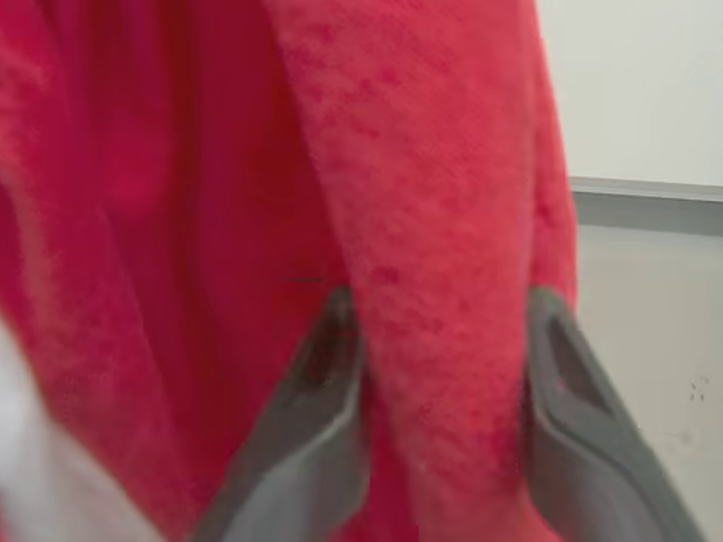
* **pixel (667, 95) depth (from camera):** 0.77m
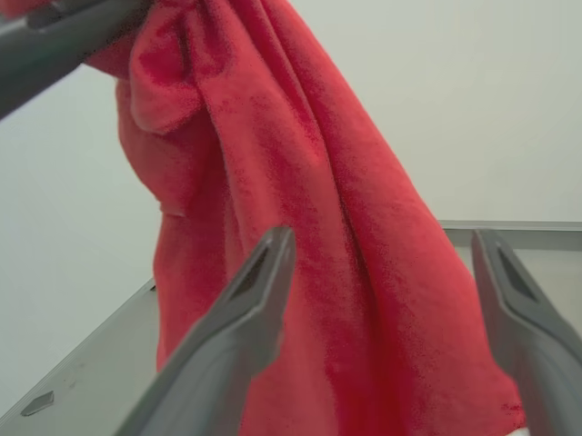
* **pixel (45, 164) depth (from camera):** 0.80m
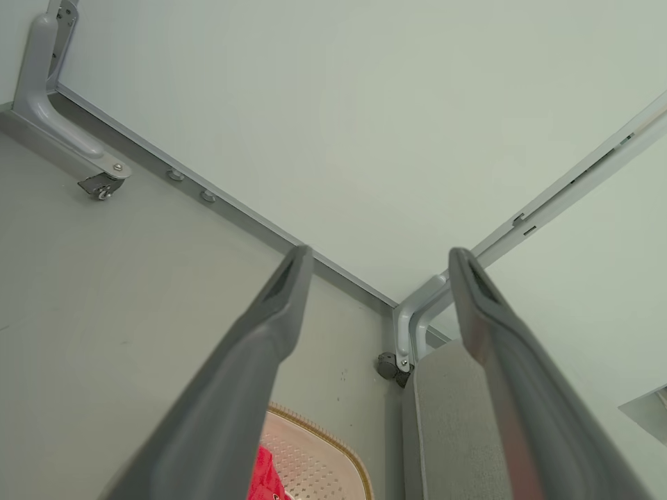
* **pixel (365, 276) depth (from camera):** 0.93m
